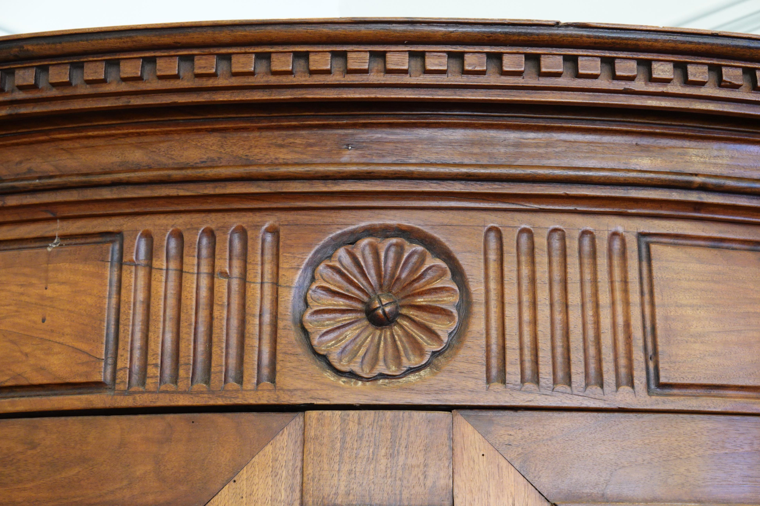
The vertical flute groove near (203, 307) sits 67.1 cm from the camera.
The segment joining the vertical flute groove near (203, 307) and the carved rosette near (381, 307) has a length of 11.3 cm.
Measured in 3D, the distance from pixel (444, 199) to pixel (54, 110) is 25.9 cm.
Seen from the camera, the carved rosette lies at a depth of 66.5 cm.
